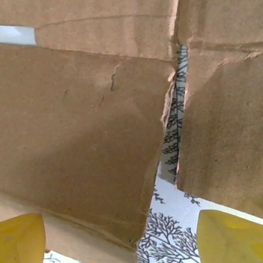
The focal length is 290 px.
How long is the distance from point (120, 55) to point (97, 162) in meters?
0.035

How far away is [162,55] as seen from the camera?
0.288 feet

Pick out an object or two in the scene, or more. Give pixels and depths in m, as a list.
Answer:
- sheet (24, 112): 0.103 m

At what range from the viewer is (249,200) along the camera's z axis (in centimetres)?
9.5

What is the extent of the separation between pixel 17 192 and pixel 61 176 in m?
0.017

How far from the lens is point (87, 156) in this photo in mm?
96

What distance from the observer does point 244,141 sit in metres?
0.089

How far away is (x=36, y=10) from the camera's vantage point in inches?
3.81

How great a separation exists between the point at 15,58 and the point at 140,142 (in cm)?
5.7

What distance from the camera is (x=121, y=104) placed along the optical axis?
95 millimetres

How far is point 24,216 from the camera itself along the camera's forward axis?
0.086 metres

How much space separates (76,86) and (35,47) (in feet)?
0.071

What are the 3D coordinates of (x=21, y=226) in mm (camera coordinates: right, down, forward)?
(-30, 26, 80)

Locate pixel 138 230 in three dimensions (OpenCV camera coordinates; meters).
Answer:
(0.002, 0.030, 0.089)

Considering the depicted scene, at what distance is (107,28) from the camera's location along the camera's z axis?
3.56 inches
